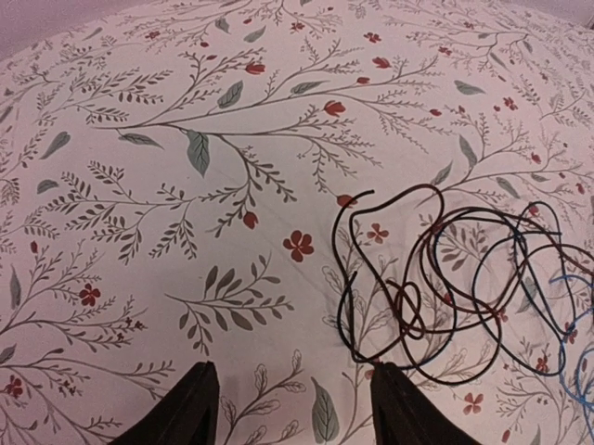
- far object pixel column 267, row 398 vs pixel column 344, row 57: pixel column 344, row 57
- pixel column 156, row 357 camera depth (mm): 145
- est. distance pixel column 220, row 172 to pixel column 393, row 376 (mm): 152
- pixel column 483, row 187 camera range (mm): 192
- distance between pixel column 502, row 207 and pixel column 483, row 187 (mm): 20
